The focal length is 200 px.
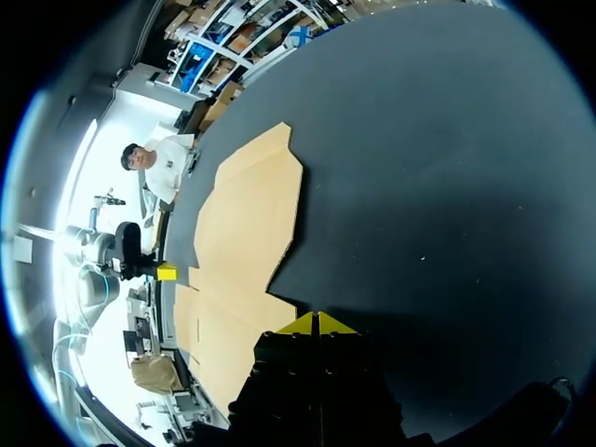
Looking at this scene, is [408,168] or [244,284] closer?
[408,168]

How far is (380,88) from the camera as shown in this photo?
0.123m

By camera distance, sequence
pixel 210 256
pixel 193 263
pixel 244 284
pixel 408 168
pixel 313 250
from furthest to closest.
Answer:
pixel 193 263, pixel 210 256, pixel 244 284, pixel 313 250, pixel 408 168

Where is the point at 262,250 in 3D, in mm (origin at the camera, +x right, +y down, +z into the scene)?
(-45, 10, 172)

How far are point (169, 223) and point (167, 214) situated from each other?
0.061 m

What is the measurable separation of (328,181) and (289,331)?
0.105 m

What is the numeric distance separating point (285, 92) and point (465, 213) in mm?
274

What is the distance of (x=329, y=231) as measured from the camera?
5.18 inches

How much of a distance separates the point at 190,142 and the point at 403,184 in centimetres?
170.0

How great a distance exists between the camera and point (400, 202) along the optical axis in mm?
102

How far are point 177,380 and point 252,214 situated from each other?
270.6 cm

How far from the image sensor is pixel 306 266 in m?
0.139

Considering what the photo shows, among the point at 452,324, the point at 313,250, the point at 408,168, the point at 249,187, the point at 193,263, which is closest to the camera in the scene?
the point at 452,324

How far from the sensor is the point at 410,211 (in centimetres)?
9.8

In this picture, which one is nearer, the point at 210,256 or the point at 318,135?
the point at 318,135

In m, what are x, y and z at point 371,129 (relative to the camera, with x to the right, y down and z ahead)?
(0.043, -0.080, 0.123)

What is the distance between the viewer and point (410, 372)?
0.255 feet

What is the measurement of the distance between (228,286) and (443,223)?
8.45 inches

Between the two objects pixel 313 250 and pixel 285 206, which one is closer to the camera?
pixel 313 250

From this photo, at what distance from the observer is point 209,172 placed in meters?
0.354

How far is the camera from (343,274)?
119 mm

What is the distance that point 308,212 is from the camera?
14.7 centimetres

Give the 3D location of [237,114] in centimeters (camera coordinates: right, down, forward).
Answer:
(-16.8, -27.7, 34.8)
